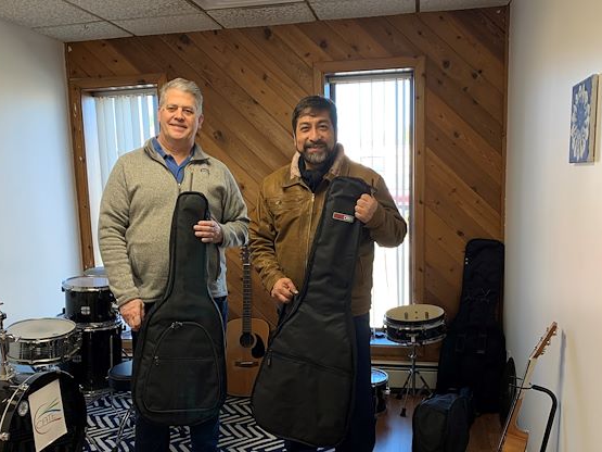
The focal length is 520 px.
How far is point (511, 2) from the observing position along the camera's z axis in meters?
2.67

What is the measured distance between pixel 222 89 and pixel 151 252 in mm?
1619

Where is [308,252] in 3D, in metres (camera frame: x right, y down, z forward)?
(0.03, 0.09, 1.74)

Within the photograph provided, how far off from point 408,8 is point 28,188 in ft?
7.50

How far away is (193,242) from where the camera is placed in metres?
1.72

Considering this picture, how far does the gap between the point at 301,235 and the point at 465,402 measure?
1.27 meters

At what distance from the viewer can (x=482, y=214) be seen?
290 centimetres

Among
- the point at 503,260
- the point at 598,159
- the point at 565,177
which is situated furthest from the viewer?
the point at 503,260

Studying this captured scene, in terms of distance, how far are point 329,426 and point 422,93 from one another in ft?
6.43

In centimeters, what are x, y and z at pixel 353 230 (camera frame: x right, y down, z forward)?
(16, 2, 162)

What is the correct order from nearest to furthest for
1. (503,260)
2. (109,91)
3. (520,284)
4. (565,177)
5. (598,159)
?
(598,159) → (565,177) → (520,284) → (503,260) → (109,91)

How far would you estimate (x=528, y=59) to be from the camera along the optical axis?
218cm

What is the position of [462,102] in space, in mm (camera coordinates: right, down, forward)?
(885, -674, 2860)

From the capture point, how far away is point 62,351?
2.26m

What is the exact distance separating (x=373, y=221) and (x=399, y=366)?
170 cm

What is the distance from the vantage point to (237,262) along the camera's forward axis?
3.20m

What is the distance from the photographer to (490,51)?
2.79m

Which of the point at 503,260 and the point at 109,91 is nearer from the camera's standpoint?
the point at 503,260

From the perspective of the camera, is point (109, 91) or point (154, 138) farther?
point (109, 91)

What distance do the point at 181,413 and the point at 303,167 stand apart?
907 millimetres

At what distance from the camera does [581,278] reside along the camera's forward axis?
4.49 feet

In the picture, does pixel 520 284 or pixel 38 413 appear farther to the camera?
pixel 520 284

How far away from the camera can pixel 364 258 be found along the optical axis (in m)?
1.75
